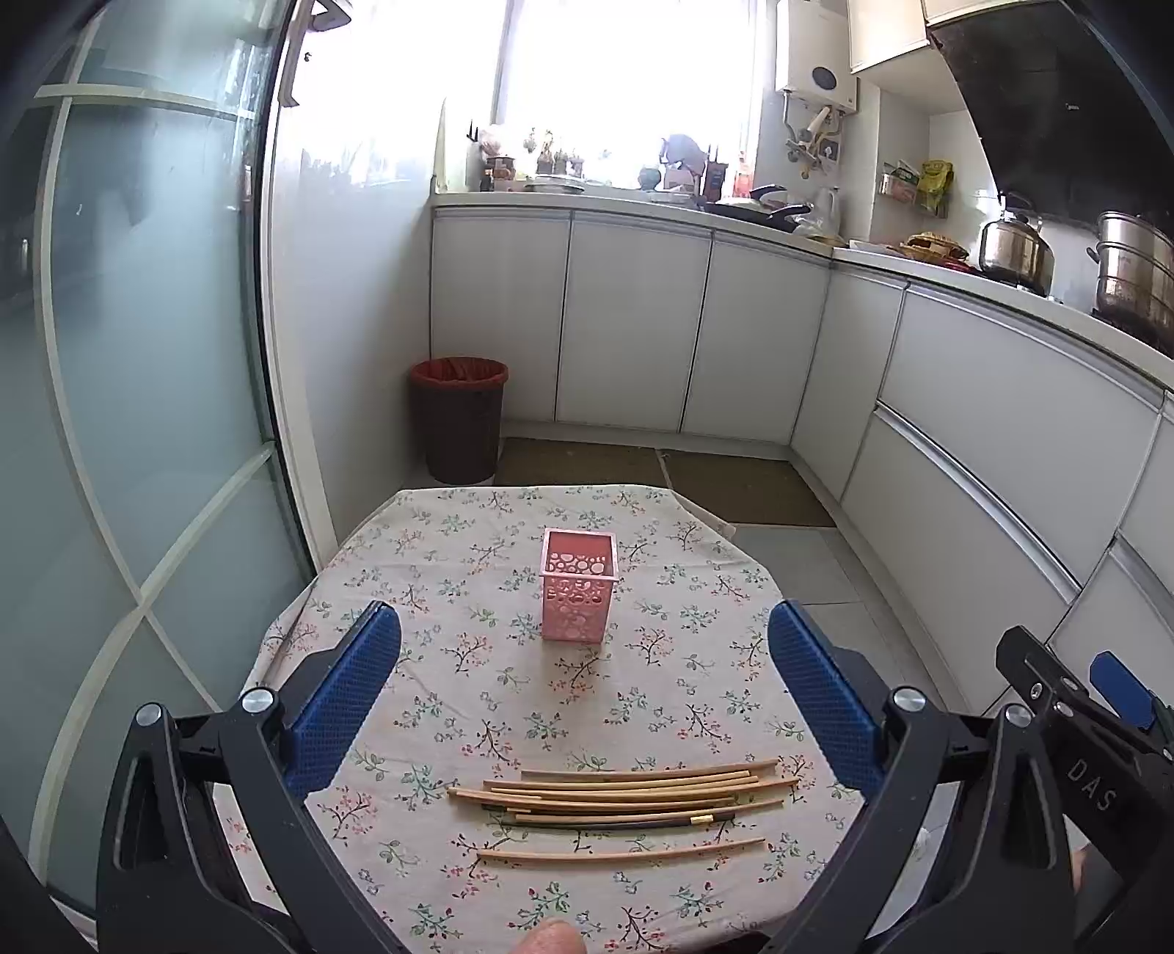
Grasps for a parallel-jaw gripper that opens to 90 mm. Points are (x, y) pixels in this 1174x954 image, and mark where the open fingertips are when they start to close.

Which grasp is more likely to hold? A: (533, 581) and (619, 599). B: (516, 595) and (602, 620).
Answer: A

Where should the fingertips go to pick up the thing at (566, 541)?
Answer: [[533, 581], [619, 585]]

